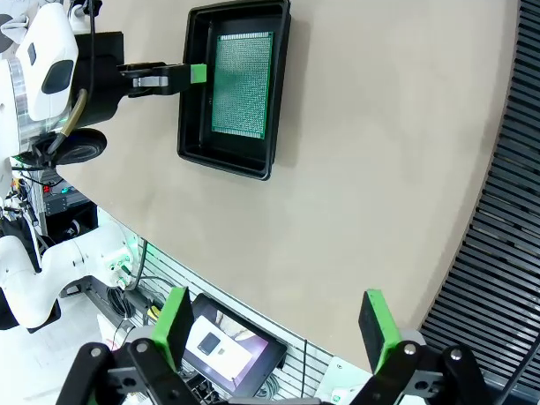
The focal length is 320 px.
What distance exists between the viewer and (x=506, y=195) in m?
0.203

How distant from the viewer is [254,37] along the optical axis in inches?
12.53

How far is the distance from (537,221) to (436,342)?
153 mm

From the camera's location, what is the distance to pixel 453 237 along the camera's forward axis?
0.255 m

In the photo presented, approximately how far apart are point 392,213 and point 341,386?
1.374 feet

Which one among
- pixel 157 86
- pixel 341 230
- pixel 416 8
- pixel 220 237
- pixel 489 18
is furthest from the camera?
pixel 220 237

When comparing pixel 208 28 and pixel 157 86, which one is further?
pixel 208 28

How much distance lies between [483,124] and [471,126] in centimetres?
1.2

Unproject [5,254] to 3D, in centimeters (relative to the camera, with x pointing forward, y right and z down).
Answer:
(57.8, -65.7, 12.6)

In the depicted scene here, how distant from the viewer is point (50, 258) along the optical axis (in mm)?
672

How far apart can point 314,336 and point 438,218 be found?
0.216 m

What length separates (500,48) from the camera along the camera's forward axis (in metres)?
0.190

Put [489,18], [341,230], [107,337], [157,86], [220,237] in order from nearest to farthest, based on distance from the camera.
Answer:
[489,18]
[157,86]
[341,230]
[220,237]
[107,337]

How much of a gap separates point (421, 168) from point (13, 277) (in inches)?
32.78

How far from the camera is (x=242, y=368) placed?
572 mm

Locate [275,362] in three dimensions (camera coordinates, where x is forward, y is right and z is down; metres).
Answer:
(0.579, 0.011, 0.321)

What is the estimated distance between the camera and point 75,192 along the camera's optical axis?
5.646 ft

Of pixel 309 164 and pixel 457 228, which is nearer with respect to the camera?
pixel 457 228

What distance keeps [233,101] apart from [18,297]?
678mm

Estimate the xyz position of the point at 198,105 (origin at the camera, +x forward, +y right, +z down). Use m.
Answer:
(0.376, -0.089, -0.122)

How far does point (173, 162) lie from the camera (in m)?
0.444

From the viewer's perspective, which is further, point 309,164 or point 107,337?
point 107,337

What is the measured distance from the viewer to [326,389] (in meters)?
0.548
